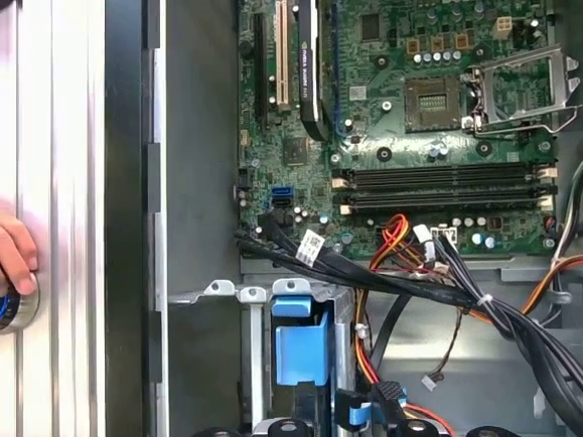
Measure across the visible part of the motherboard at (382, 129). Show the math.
Physical size ≈ 24.0 cm
Opposite edges: (240, 129), (555, 129)
Apparent size = 555 - 240 = 315 px
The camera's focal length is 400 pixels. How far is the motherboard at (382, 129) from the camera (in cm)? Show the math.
Distance from the camera = focal length · physical size / apparent size = 400 · 24.0 / 315 = 30.5 cm
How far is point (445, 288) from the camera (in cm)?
25.9
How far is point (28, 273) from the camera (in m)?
0.364
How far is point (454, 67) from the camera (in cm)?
30.8
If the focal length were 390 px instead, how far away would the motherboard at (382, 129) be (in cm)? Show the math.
Distance from the camera = focal length · physical size / apparent size = 390 · 24.0 / 315 = 29.7 cm
